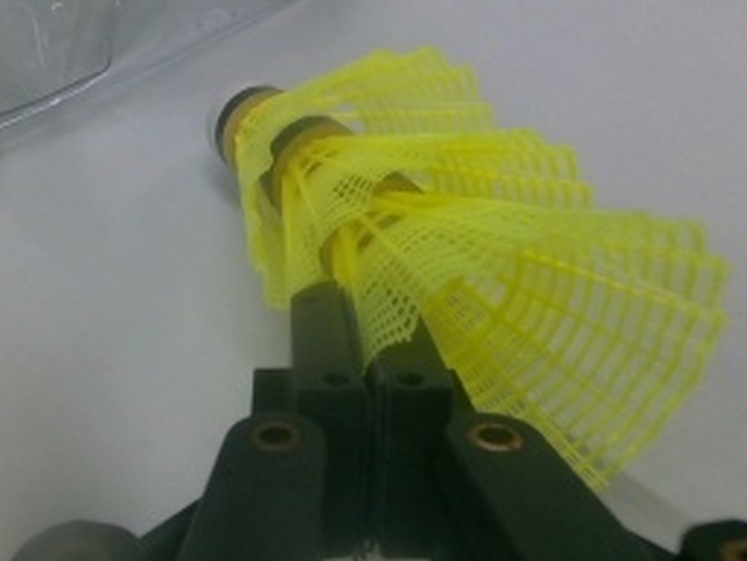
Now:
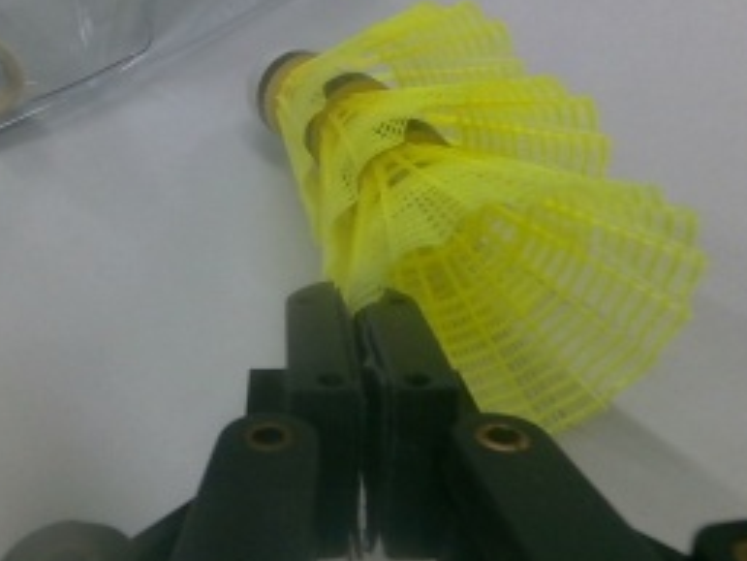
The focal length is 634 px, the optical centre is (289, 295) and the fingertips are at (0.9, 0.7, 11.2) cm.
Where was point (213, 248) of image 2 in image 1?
[165, 289]
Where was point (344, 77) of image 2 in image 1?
[306, 120]
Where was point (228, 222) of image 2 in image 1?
[182, 262]
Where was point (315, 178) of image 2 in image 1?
[275, 231]
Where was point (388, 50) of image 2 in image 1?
[350, 91]
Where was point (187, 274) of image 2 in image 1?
[136, 316]
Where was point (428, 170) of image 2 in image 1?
[405, 223]
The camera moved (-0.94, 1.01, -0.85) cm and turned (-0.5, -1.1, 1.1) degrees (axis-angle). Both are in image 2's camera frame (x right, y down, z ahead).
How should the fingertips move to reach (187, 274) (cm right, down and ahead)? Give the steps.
Match in image 1: (136, 316)
Lens distortion: small
Corrected for the turn = (136, 316) rotated by (0.5, 1.1, -1.1) degrees = (149, 313)
Shift in y = 313 - 274 = 39 px
Pixels from centre = 313 - 295 = 18 px
Depth = (focal length · move down - pixels from centre · move ahead) / shift = (634 · 1.01 - 18 · (-0.85)) / 39 = (640.34 - (-15.3)) / 39 = 655.64 / 39 = 16.8 cm
Right of the camera = (x - centre x) · depth / focal length = (187 - 289) · 16.8 / 634 = -2.7 cm
Down from the camera = (y - centre y) · depth / focal length = (274 - 295) · 16.8 / 634 = -0.6 cm
Offset = (right, down, depth) - fingertips = (-2.7, -0.6, 16.8) - (0.9, 0.7, 11.2) = (-3.6, -1.3, 5.6) cm
If I closed now, would that point be between the fingertips? no
